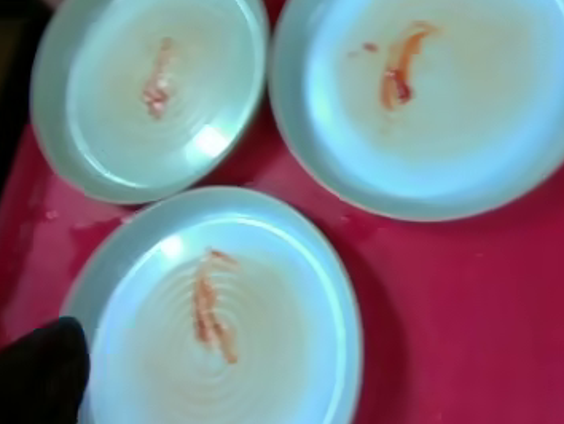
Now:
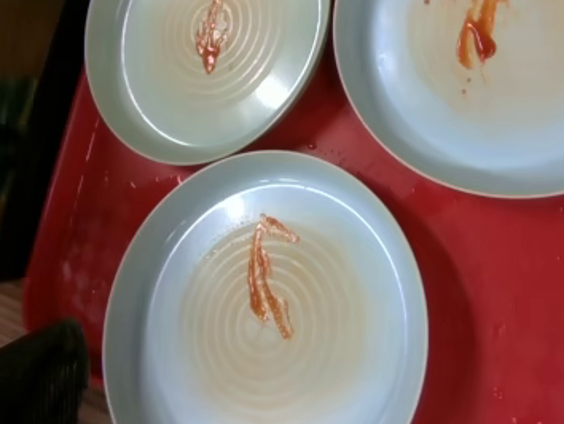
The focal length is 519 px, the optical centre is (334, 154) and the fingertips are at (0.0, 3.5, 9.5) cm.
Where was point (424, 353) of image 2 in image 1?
[360, 365]
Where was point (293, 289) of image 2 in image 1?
[238, 316]
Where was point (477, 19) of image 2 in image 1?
[396, 69]
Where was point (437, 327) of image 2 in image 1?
[371, 341]
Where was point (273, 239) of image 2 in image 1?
[217, 271]
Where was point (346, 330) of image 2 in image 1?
[288, 351]
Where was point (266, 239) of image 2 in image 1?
[211, 271]
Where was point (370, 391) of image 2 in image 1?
[311, 404]
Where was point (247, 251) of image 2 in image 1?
[193, 283]
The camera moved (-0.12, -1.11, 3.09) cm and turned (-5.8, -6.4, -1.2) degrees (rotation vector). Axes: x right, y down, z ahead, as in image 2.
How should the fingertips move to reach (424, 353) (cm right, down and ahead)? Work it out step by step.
In image 1: (360, 365)
Lens distortion: small
Corrected for the turn = (360, 365) rotated by (5.8, 6.4, 1.2) degrees = (413, 309)
Parallax in y = 309 − 353 = -44 px
Pixels from centre = 309 − 154 = 155 px
Depth = (focal length × move down − pixels from centre × move ahead) / parallax = (519 × (-1.11) − 155 × 3.09) / (-44) = (-576.09 − 478.95) / (-44) = -1055.04 / (-44) = 24.0 cm
Right of the camera = (x − centre x) × depth / focal length = (424 − 334) × 24.0 / 519 = 4.2 cm
Down from the camera = (y − centre y) × depth / focal length = (353 − 154) × 24.0 / 519 = 9.2 cm
Offset = (right, down, depth) − fingertips = (4.2, 9.2, 24.0) − (0.0, 3.5, 9.5) = (4.2, 5.7, 14.5) cm
Between the fingers? no
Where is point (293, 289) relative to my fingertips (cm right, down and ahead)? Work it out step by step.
In image 1: (238, 316)
Lens distortion: small
Corrected for the turn = (238, 316) rotated by (5.8, 6.4, 1.2) degrees = (296, 257)
Parallax in y = 257 − 289 = -32 px
Pixels from centre = 257 − 154 = 103 px
Depth = (focal length × move down − pixels from centre × move ahead) / parallax = (519 × (-1.11) − 103 × 3.09) / (-32) = (-576.09 − 318.27) / (-32) = -894.36 / (-32) = 27.9 cm
Right of the camera = (x − centre x) × depth / focal length = (293 − 334) × 27.9 / 519 = -2.2 cm
Down from the camera = (y − centre y) × depth / focal length = (289 − 154) × 27.9 / 519 = 7.3 cm
Offset = (right, down, depth) − fingertips = (-2.2, 7.3, 27.9) − (0.0, 3.5, 9.5) = (-2.2, 3.8, 18.4) cm
Between the fingers? no
